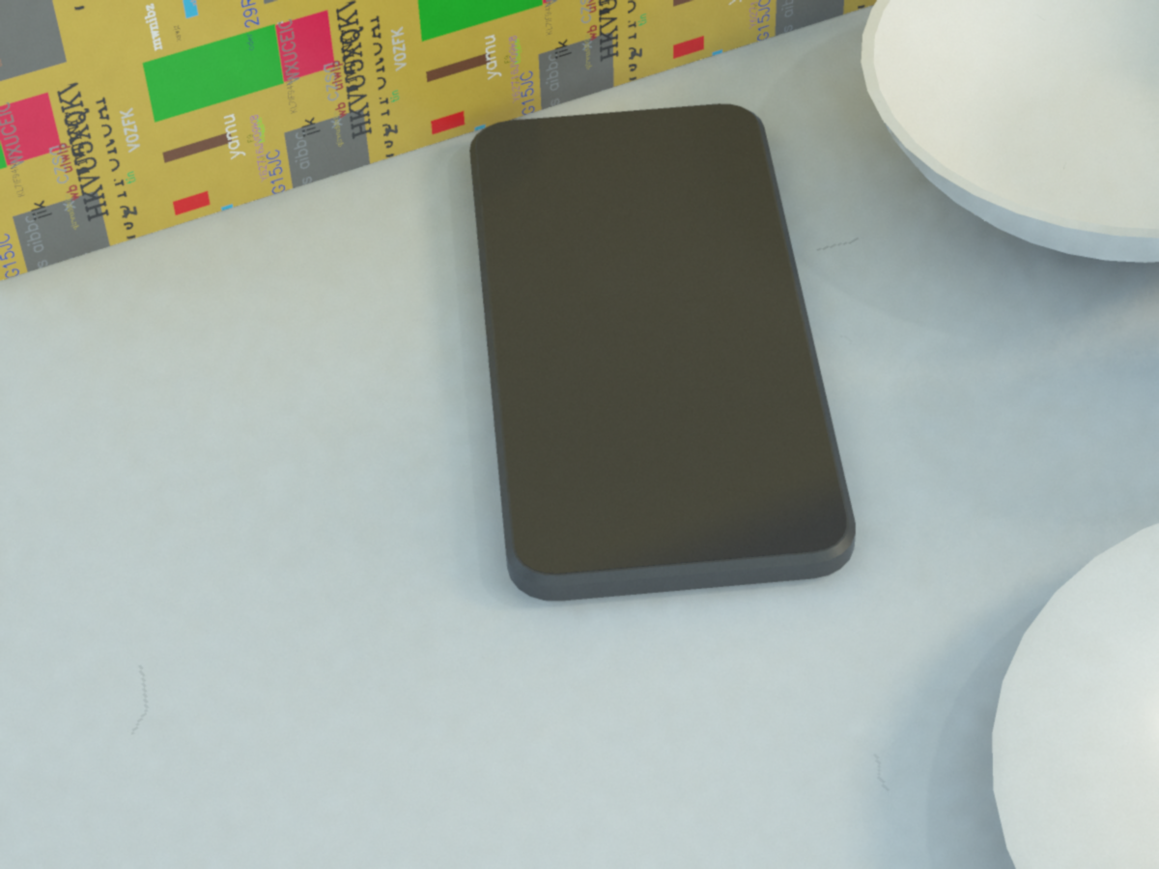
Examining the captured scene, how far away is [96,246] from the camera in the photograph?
56.9 centimetres

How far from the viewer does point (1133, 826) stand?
1.438 ft

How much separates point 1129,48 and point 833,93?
77 mm

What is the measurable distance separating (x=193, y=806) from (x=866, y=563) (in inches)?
5.88

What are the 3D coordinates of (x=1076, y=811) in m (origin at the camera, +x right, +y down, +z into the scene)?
(0.093, 0.071, 0.436)

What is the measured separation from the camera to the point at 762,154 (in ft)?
1.889

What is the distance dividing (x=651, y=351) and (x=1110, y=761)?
144mm

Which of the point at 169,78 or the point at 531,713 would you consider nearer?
the point at 531,713

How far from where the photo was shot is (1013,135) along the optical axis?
1.918ft

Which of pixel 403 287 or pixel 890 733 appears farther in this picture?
pixel 403 287

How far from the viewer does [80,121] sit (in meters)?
0.542

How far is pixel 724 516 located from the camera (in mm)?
494

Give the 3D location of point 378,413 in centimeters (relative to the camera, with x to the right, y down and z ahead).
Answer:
(-4.6, -0.5, 52.9)

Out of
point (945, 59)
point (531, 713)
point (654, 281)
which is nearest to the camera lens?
point (531, 713)

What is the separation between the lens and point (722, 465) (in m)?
0.504

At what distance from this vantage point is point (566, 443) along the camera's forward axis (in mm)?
510

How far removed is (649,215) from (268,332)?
0.096 metres
